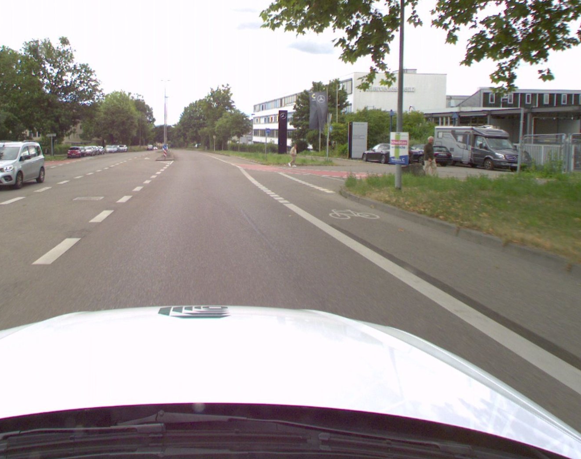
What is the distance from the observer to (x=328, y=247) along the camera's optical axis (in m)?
6.62

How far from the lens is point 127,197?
1160cm

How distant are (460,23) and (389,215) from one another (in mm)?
4670

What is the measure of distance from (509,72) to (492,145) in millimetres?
20774

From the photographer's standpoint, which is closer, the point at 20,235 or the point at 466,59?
the point at 20,235

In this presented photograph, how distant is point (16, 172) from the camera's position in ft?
44.4

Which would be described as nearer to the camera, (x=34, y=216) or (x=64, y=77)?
(x=34, y=216)

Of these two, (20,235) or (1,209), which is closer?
(20,235)

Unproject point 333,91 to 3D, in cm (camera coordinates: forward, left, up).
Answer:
(5682, -541, 1797)

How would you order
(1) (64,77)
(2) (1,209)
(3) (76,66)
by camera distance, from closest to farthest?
(2) (1,209), (3) (76,66), (1) (64,77)

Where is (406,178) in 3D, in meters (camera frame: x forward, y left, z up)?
(13.48, -3.18, 1.55)

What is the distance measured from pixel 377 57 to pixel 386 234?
4.41 metres

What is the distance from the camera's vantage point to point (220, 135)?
235 feet

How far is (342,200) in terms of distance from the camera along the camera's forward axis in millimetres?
11934

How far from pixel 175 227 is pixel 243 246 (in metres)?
1.88

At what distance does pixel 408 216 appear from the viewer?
9337mm

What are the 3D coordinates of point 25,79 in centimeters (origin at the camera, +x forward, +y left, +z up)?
(4743, 3444, 1877)

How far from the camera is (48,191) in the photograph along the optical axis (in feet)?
42.5

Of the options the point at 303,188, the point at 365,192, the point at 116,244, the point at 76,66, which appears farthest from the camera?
the point at 76,66

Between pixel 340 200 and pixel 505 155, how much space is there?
2179cm

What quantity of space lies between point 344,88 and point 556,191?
49.9 m

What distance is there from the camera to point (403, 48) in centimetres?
1149

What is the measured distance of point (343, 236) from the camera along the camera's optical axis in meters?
7.45
